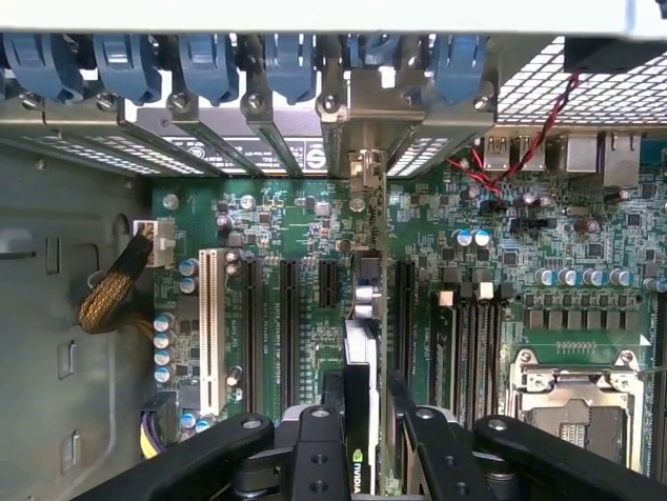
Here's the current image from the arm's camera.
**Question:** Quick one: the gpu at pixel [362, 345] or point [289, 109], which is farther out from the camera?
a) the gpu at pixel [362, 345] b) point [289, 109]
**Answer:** a)

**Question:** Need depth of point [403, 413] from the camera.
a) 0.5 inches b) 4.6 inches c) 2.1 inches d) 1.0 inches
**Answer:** b)

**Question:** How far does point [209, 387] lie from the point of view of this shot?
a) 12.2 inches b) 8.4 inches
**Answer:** b)

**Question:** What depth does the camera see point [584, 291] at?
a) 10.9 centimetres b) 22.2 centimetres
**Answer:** b)

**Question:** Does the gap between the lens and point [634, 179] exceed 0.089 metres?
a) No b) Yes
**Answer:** b)

